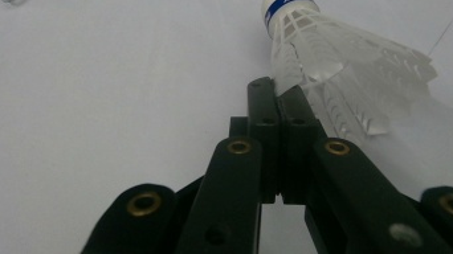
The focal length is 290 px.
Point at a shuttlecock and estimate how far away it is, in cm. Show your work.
Position in the image: (363, 76)
Opposite edges: (272, 38), (408, 111)
Size in the image = √((408 − 272)² + (111 − 38)²) = 154 px
Physical size ≈ 6.6 cm
Distance from the camera = focal length × physical size / size in the image = 290 × 6.6 / 154 = 12.4 cm
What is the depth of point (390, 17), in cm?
15.4
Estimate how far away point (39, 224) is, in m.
0.138
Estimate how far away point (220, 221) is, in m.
0.050
